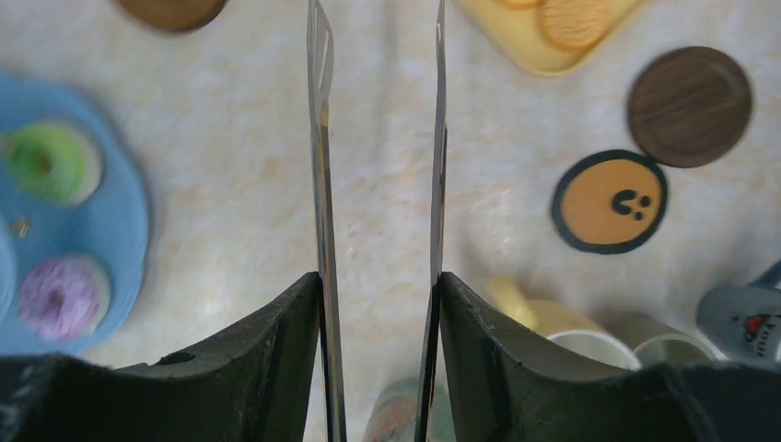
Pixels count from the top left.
If the robot's leftward approach in the camera view was meant to end in line with the orange biscuit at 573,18, which error did it make, overshot or stopped short? Answer: Overshot
If the goal is to get the orange biscuit farther from the photo's vertical midline, should I tap its right or left side? Answer: Left
Cutting the print down the middle and keeping only the right piece, would you still have most of the brown coaster at 690,96? Answer: Yes
